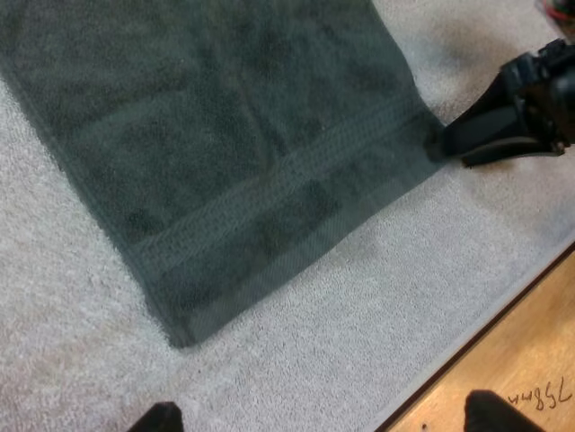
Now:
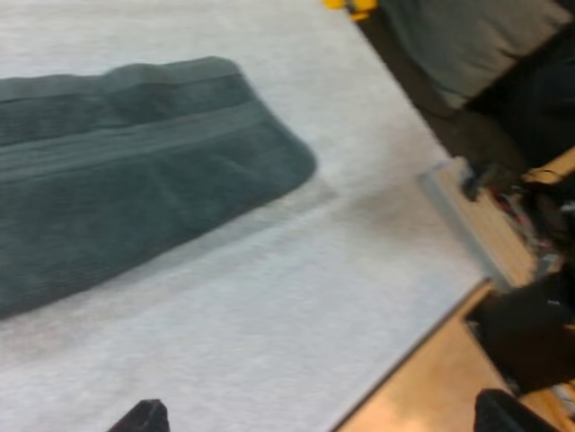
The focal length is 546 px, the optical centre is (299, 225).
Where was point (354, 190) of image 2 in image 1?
hidden
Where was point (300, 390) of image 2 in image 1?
[417, 329]
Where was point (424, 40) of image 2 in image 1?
out of view
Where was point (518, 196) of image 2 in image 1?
out of view
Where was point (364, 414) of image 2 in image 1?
[480, 350]
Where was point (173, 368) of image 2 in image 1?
[298, 315]
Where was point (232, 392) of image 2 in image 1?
[352, 335]
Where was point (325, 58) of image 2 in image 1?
out of view
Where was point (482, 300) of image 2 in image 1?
out of view
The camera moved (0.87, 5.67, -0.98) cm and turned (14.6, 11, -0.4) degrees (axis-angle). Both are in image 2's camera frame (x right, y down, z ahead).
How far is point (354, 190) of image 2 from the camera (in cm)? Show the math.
Match in image 1: hidden, so can't triangulate
Estimated depth ~ 49.7 cm
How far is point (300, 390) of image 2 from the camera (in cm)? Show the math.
Match in image 1: (417, 329)
Lens distortion: small
Corrected for the turn = (417, 329) rotated by (-14.6, -11, 0.4) degrees = (314, 480)
Parallax in y = 480 - 390 = 90 px
Pixels from centre = 480 - 225 = 255 px
Depth = (focal length * move down - pixels from centre * move ahead) / parallax = (546 * 5.67 - 255 * (-0.98)) / 90 = (3095.82 - (-249.9)) / 90 = 3345.72 / 90 = 37.2 cm
